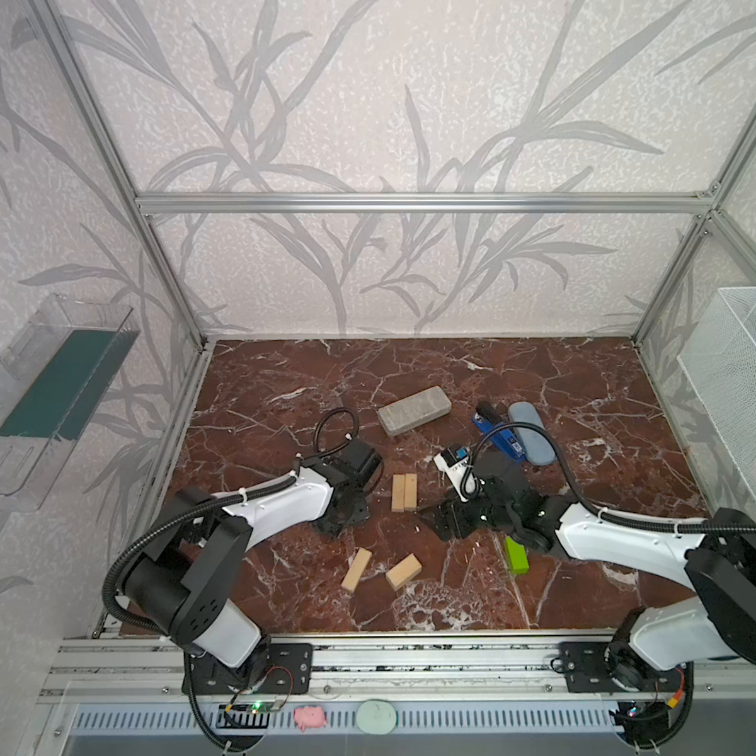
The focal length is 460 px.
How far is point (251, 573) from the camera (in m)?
0.857
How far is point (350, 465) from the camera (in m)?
0.742
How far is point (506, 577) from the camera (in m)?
0.850
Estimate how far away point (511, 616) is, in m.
0.808
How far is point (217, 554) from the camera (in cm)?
45.5
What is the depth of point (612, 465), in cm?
100.3
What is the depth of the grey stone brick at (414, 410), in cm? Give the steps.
Actual span ~ 17.0 cm
Opposite edges: (381, 425), (447, 395)
Apparent span = sqrt((447 - 381)**2 + (425 - 395)**2) = 72 px
Distance = focal length * actual span / apparent span = 460 * 17.0 / 72 = 108.6 cm
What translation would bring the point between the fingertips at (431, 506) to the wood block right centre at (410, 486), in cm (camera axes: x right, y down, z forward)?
-3.8, -1.4, 9.7
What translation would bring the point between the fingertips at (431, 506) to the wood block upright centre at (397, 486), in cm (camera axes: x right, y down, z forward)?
-6.4, -1.4, 9.4
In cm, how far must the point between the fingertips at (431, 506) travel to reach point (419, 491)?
10.0
